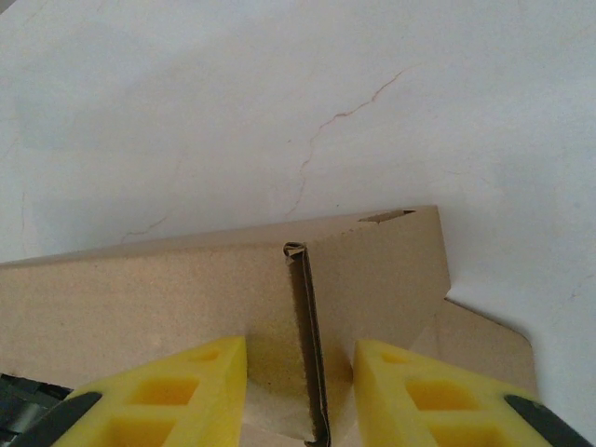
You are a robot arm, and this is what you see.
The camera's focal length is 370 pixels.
shallower of the surface at (326, 321) and the surface at (572, 256) = surface at (326, 321)
shallower of the surface at (20, 120) and the surface at (559, 361) = surface at (559, 361)
shallower of the surface at (426, 168) and the surface at (349, 338) = surface at (349, 338)
camera range to the surface at (302, 285) (cm) = 8.3
the surface at (426, 168) ↔ the surface at (302, 285) distance (cm) = 15.9
line length the surface at (20, 120) to the surface at (572, 256) (cm) = 57.4
est. distance the surface at (326, 321) to the surface at (559, 361) (cm) = 17.6
